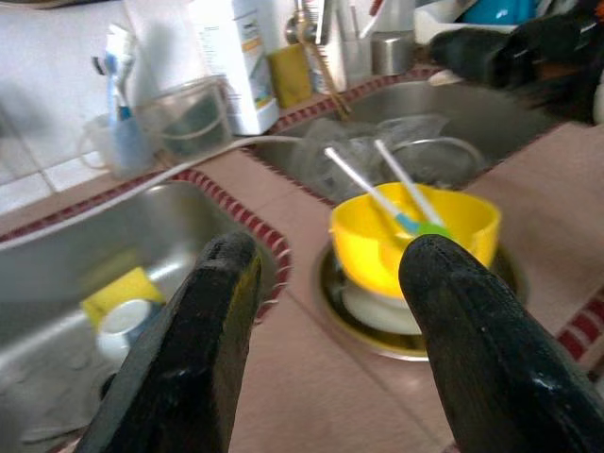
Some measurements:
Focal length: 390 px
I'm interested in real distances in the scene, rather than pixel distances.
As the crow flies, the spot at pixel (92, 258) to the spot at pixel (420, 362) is 47 centimeters.
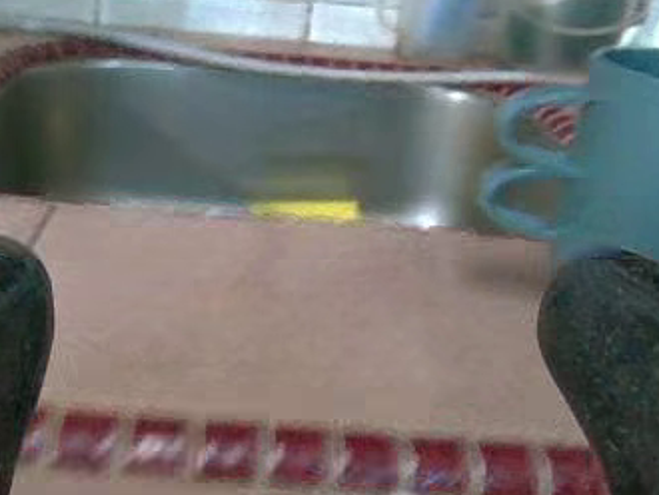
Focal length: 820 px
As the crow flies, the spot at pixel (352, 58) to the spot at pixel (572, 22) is 18 centimeters.
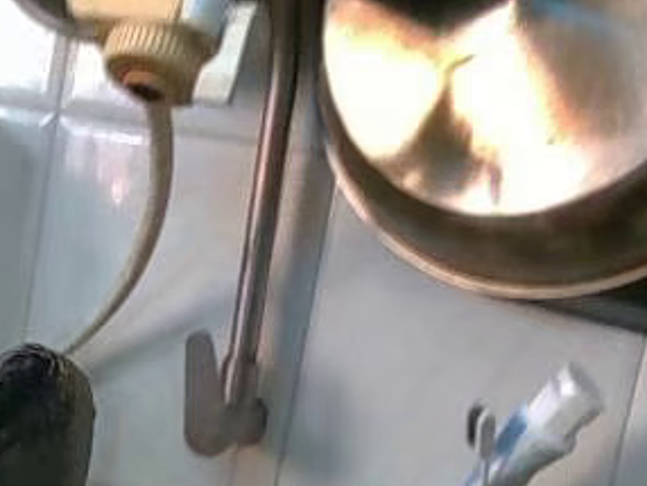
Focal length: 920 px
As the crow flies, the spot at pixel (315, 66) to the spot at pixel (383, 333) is 16 centimeters.
